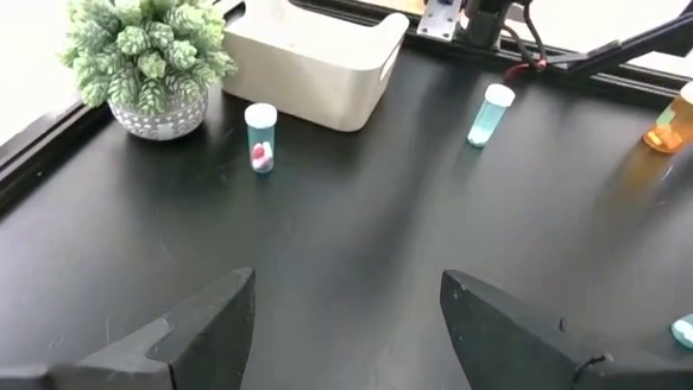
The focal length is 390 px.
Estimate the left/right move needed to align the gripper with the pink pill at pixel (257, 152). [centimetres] Left by 6.4 cm
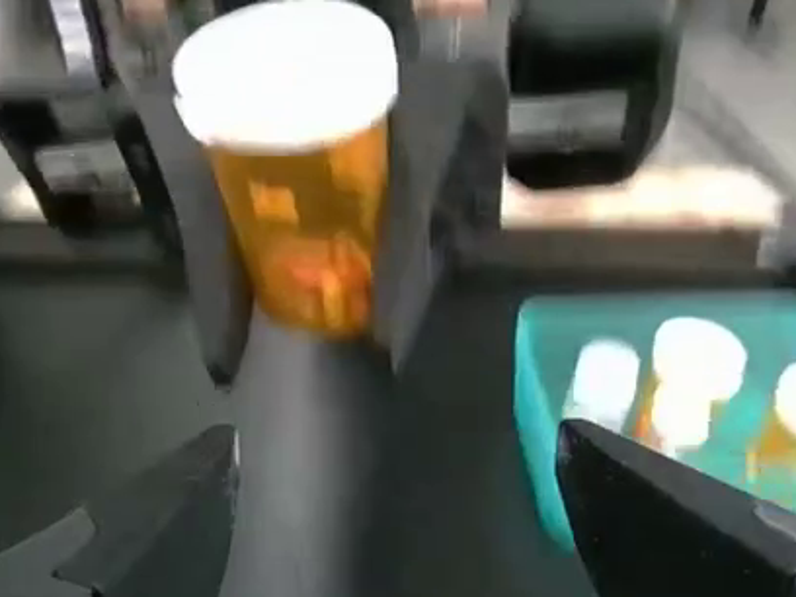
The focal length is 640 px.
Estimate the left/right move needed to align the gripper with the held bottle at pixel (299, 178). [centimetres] Left by 2.0 cm
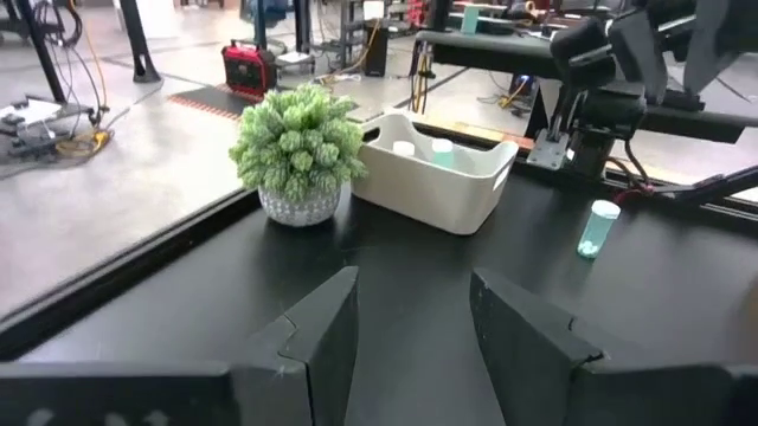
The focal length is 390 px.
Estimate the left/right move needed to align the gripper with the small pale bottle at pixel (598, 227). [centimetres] Right by 22.2 cm
